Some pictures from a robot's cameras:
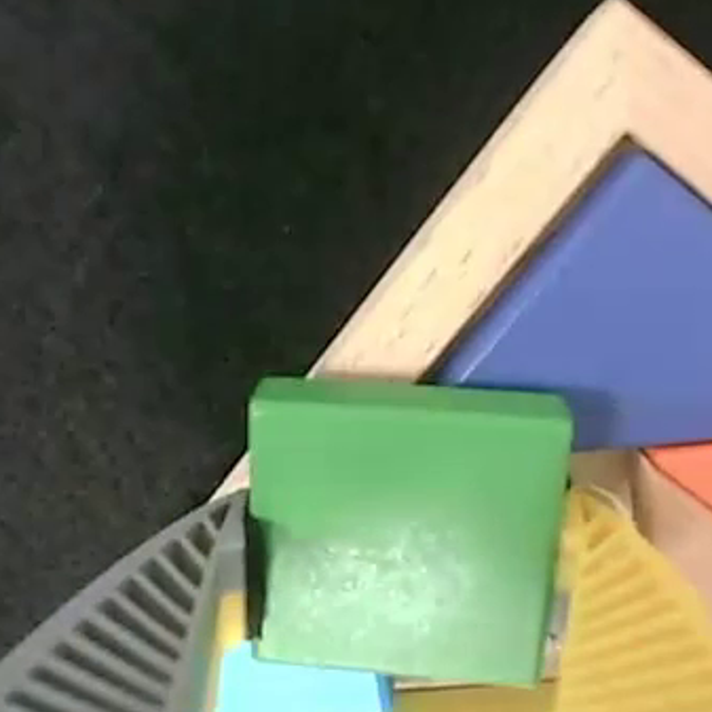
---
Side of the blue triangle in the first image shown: right.
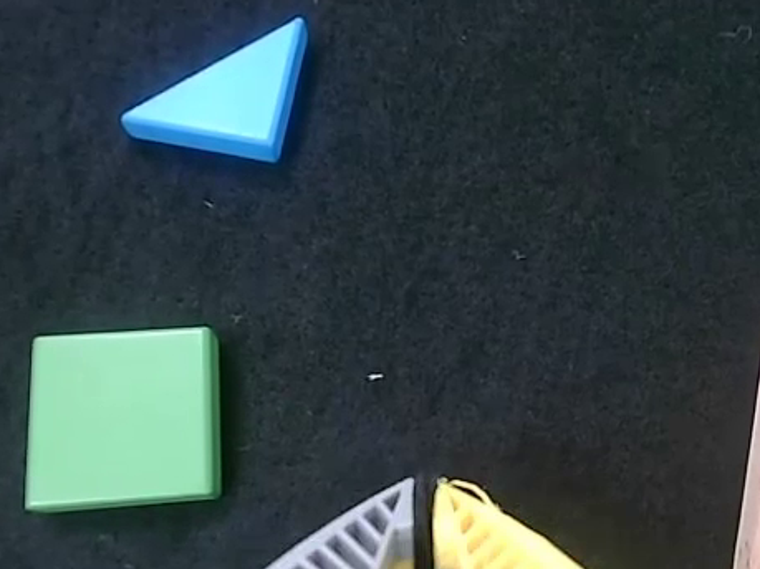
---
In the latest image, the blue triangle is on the left.
